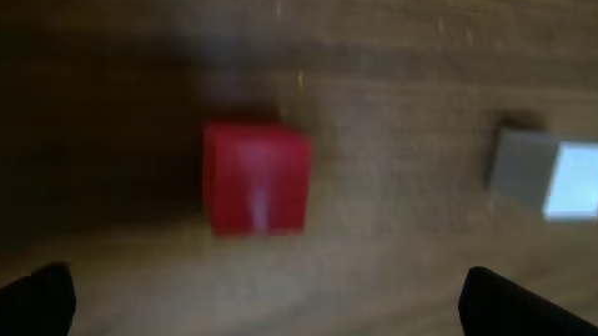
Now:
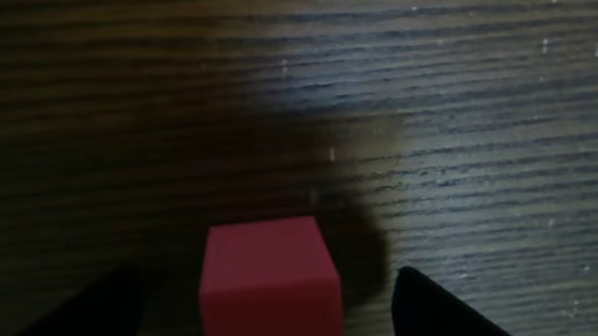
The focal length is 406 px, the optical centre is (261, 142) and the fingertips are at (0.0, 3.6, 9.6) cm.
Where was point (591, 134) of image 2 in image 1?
[462, 91]
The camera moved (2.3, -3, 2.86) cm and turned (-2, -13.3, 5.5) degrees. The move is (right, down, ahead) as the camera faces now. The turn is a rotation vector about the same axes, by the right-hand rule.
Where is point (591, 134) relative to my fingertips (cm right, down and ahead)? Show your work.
Same point in image 1: (462, 91)
Lens distortion: small
With the camera's turn undone = (462, 91) rotated by (2, 13.3, -5.5) degrees = (591, 40)
Disparity in y = 40 - 134 = -94 px
Pixels from centre = 40 - 142 = -102 px
Depth = (focal length · move down - pixels from centre · move ahead) / disparity = (406 · (-3) - (-102) · 2.86) / (-94) = (-1218 - (-291.72)) / (-94) = -926.28 / (-94) = 9.9 cm
Right of the camera = (x - centre x) · depth / focal length = (591 - 261) · 9.9 / 406 = 8.0 cm
Down from the camera = (y - centre y) · depth / focal length = (134 - 142) · 9.9 / 406 = -0.2 cm
From the fingertips = (right, down, depth) - fingertips = (8.0, -0.2, 9.9) - (0.0, 3.6, 9.6) = (8.0, -3.8, 0.3) cm
Between the fingers? no
